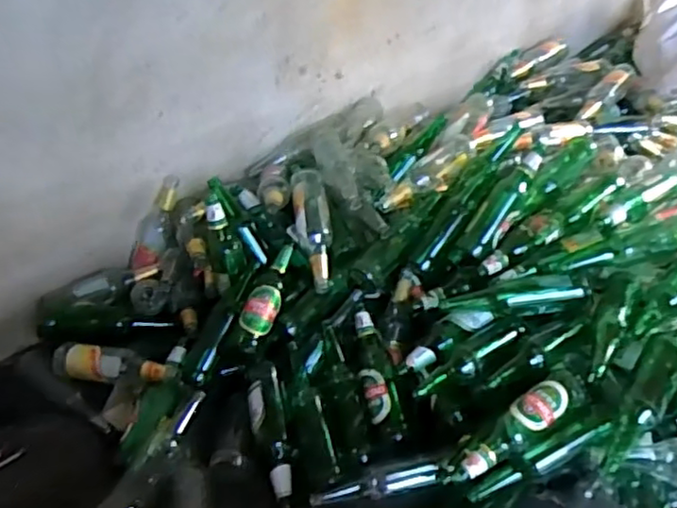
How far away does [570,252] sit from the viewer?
1.14m

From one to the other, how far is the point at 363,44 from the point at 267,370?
0.79 meters

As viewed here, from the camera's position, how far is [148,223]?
133.8cm

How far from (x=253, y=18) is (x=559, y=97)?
2.720ft

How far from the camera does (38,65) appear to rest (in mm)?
1129

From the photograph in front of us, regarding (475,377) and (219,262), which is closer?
(475,377)

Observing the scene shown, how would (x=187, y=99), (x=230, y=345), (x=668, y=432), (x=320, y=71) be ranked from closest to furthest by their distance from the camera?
(x=668, y=432)
(x=230, y=345)
(x=187, y=99)
(x=320, y=71)

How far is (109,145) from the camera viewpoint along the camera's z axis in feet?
4.13

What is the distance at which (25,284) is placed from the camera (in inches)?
51.18

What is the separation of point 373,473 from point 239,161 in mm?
755

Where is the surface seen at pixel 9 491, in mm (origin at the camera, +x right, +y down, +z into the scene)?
(-528, 381, 1036)

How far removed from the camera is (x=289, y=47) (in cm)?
137.2

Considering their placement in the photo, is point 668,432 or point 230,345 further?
point 230,345

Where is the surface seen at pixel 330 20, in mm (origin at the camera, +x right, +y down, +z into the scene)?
(-16, -510, 1406)

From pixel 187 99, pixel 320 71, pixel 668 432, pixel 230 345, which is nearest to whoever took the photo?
pixel 668 432

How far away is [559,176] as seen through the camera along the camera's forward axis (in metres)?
1.33

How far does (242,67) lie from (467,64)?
0.65 m

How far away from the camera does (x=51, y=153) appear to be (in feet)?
3.93

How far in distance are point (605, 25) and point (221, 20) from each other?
131.3cm

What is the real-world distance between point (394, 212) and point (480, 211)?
0.555 ft

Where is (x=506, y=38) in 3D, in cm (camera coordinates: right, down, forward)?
(45.2, -58.1, 173.1)

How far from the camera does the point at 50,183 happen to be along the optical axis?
1227 millimetres
